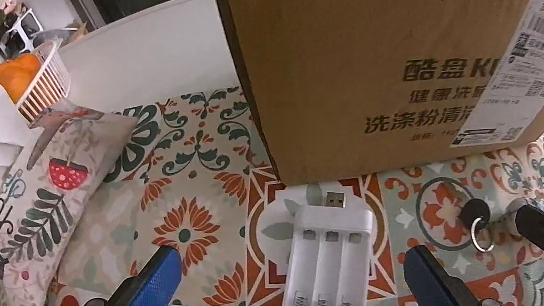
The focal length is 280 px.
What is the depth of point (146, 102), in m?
0.267
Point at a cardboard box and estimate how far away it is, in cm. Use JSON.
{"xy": [390, 38], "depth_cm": 9.5}
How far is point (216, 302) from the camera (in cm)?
15.9
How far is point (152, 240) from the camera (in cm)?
18.6
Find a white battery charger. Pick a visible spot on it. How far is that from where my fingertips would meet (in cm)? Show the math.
Where the fingertips would meet: pixel (292, 243), depth ≈ 13.1 cm
White battery charger: pixel (327, 280), depth ≈ 15.2 cm
Forward = object depth − fingertip depth = 15.2 − 13.1 = 2.1 cm
Right of the fingertips ≈ 2.0 cm
Down from the fingertips ≈ 2.9 cm
Total distance = √(forward² + right² + down²) = √(2.1² + 2.0² + 2.9²) = 4.1 cm
